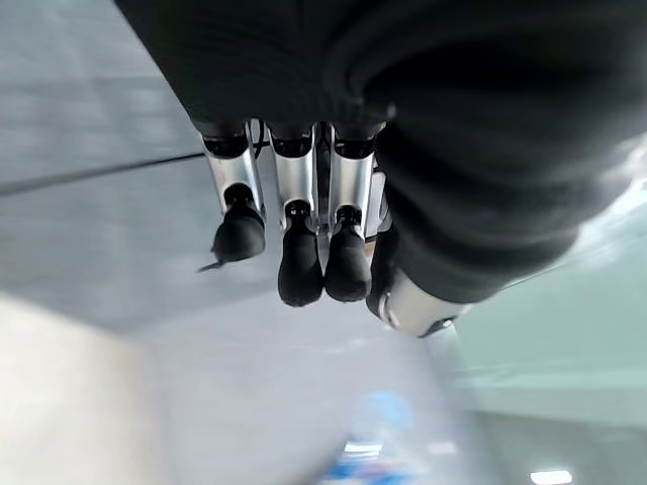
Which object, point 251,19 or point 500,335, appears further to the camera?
point 500,335

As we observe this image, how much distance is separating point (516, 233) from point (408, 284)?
0.129 feet

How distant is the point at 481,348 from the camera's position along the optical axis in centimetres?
42.2

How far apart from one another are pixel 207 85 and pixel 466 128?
5.7 centimetres

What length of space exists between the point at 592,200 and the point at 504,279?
0.024m

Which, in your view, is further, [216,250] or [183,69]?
[216,250]

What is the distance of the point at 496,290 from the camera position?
0.078 metres

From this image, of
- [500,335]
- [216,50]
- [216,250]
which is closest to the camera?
[216,50]

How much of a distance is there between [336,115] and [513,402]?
47.0 cm

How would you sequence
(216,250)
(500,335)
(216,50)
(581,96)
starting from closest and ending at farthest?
(581,96)
(216,50)
(216,250)
(500,335)

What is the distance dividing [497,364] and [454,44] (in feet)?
1.522

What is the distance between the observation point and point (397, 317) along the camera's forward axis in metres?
0.112

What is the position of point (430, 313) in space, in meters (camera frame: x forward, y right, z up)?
(0.100, 0.032, -0.016)

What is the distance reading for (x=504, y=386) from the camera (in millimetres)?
417

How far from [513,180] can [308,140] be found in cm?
8.8

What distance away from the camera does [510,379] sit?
42.2 centimetres

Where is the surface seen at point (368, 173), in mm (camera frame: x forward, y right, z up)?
(127, 16, 36)

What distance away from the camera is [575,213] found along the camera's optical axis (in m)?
0.056

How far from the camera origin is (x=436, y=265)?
78 mm

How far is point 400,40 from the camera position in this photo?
0.047m

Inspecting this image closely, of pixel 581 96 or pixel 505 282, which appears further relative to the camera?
pixel 505 282

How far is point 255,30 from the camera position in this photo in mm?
55

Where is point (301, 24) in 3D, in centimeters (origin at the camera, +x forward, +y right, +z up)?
(5.1, -0.4, 3.8)
